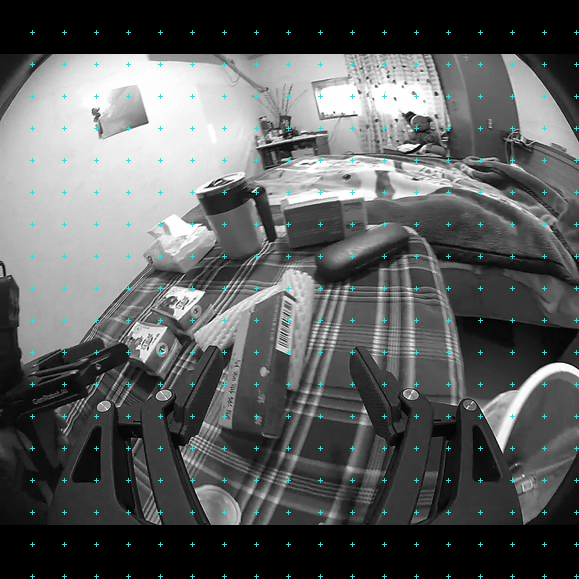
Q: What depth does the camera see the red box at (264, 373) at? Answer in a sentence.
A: Measured from the camera, the red box at (264, 373) is 14.1 cm away.
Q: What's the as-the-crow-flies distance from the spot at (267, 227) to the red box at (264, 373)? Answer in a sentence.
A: From the spot at (267, 227) to the red box at (264, 373) it is 24.3 cm.
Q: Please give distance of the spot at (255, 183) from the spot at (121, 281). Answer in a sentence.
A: In the real scene, the spot at (255, 183) and the spot at (121, 281) are separated by 99.5 cm, point to point.
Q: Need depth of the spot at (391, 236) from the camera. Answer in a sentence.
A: Measured from the camera, the spot at (391, 236) is 27.2 cm away.
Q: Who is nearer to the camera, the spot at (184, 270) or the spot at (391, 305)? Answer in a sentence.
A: Of the spot at (184, 270) and the spot at (391, 305), the lower depth value goes to the spot at (391, 305).
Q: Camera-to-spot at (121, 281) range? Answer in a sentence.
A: The spot at (121, 281) appears at a camera distance of 112.6 cm.
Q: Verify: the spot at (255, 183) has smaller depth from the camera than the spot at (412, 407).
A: No
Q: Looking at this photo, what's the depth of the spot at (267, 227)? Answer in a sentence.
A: In camera coordinates, the spot at (267, 227) has a depth of 32.9 cm.
